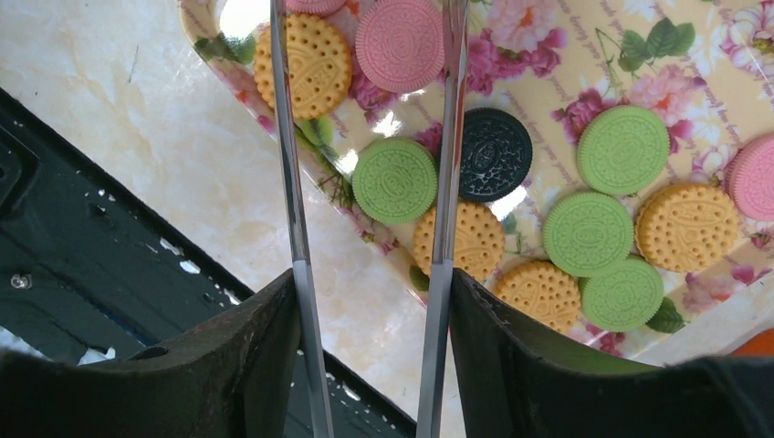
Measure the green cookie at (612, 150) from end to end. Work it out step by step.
Physical span ≈ 4.6 cm
Opposite edges: (578, 150), (669, 150)
Span in pixels = 669 - 578 = 91 px
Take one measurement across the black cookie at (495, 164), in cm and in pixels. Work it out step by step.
Physical span ≈ 4.5 cm
Opposite edges: (493, 200), (500, 110)
Span in pixels = √((500 - 493)² + (200 - 110)²) = 90 px
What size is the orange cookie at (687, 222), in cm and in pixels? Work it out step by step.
Physical span ≈ 4.8 cm
Opposite edges: (687, 182), (687, 271)
Span in pixels = 271 - 182 = 89 px
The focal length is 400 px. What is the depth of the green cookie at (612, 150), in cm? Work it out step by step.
Distance from the camera = focal length · physical span / span in pixels = 400 · 4.6 / 91 = 20.2 cm
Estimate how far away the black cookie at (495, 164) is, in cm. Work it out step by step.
Distance from the camera = focal length · physical span / span in pixels = 400 · 4.5 / 90 = 20.0 cm
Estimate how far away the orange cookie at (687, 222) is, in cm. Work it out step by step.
Distance from the camera = focal length · physical span / span in pixels = 400 · 4.8 / 89 = 21.6 cm
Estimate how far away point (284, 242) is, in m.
0.228
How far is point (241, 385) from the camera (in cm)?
7.8
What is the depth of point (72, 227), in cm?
22.8
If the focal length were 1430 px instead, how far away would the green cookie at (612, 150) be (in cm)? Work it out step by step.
Distance from the camera = focal length · physical span / span in pixels = 1430 · 4.6 / 91 = 72.3 cm
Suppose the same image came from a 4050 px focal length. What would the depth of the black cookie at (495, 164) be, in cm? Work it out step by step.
Distance from the camera = focal length · physical span / span in pixels = 4050 · 4.5 / 90 = 202.5 cm
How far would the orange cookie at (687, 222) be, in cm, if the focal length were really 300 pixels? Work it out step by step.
Distance from the camera = focal length · physical span / span in pixels = 300 · 4.8 / 89 = 16.2 cm
